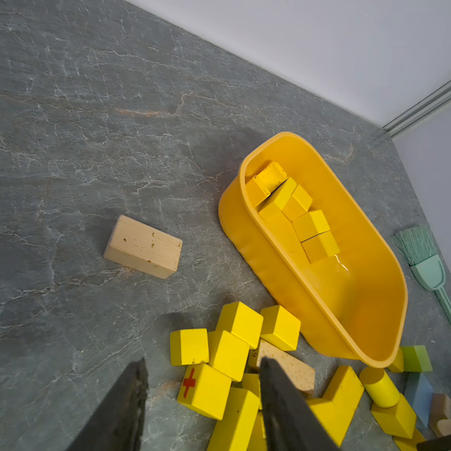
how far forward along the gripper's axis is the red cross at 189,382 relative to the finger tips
The red cross at 189,382: 7.3 cm.
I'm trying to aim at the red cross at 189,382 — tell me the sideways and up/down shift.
0.6 cm left and 11.2 cm down.
